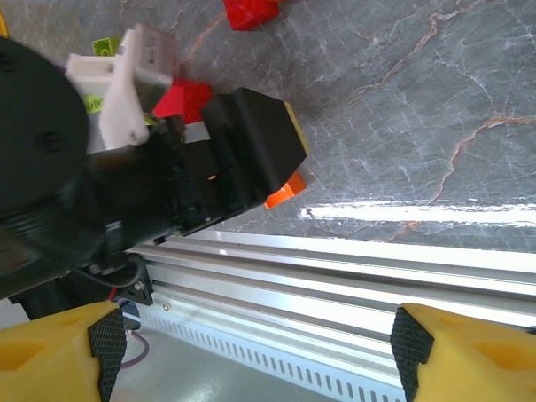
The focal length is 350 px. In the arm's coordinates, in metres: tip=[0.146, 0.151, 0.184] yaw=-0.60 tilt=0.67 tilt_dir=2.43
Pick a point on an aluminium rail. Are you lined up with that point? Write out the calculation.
Aluminium rail: at (350, 270)
Spot straight below the gripper: (423, 160)
Gap right in the picture ≈ -0.040 m
Gap up in the picture ≈ -0.101 m
Picture right, in the arm's axes = (cos(yaw), sin(yaw)) = (cos(-0.60), sin(-0.60)) = (0.825, -0.565)
Picture up, in the arm's axes = (-sin(yaw), cos(yaw)) = (0.565, 0.825)
Move = gap right × picture right + gap up × picture up = -0.040 × (0.825, -0.565) + (-0.101) × (0.565, 0.825) = (-0.090, -0.061) m
Target = tip + move = (0.146, 0.151) + (-0.090, -0.061) = (0.056, 0.090) m
Distance to move = √((-0.090)² + (-0.061)²) = 0.109 m
Lined up (within 0.02 m)? 0.109 ≥ 0.02, so no
